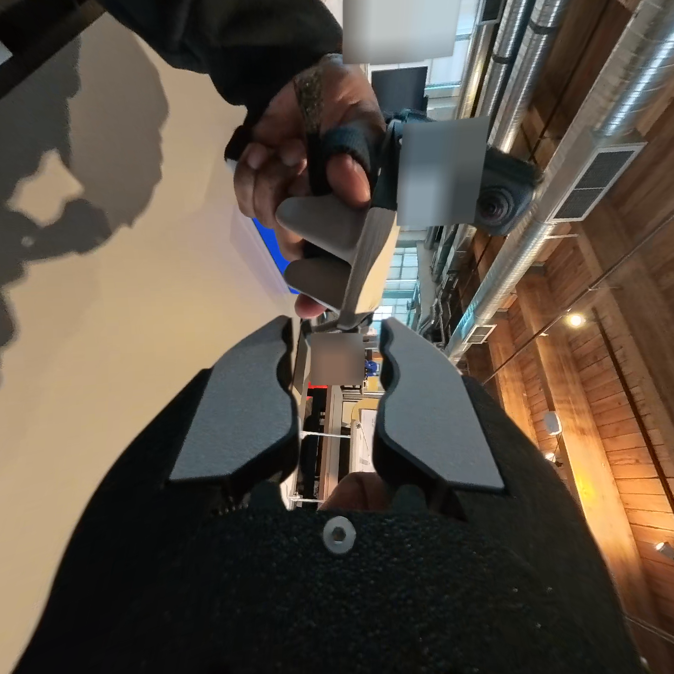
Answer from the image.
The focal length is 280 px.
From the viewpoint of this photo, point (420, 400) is 0.3ft away.
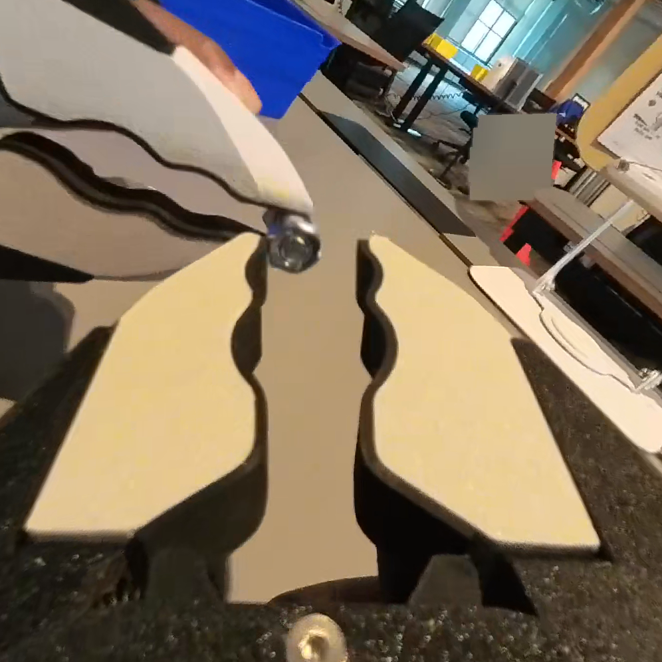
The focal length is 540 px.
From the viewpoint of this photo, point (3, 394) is 0.6ft away.
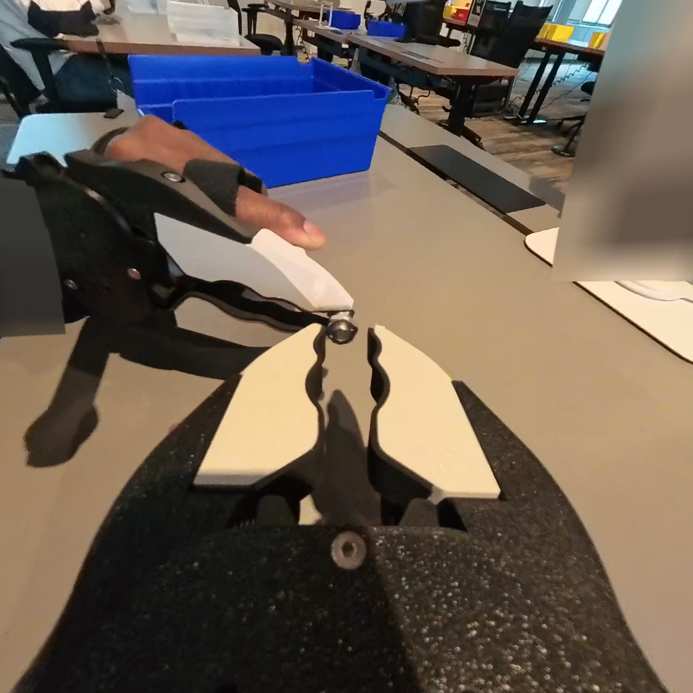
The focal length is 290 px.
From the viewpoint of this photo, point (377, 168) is 1.6ft away.
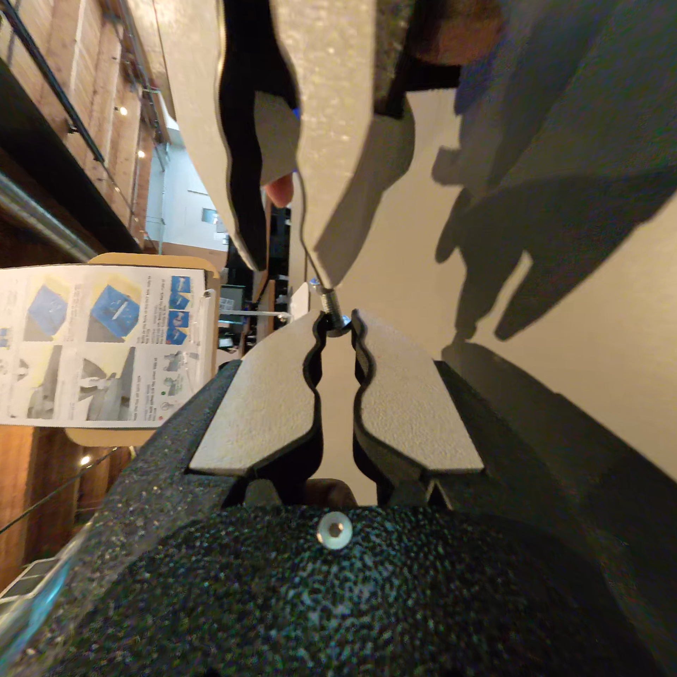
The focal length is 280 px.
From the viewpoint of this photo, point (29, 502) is 11.4ft away.
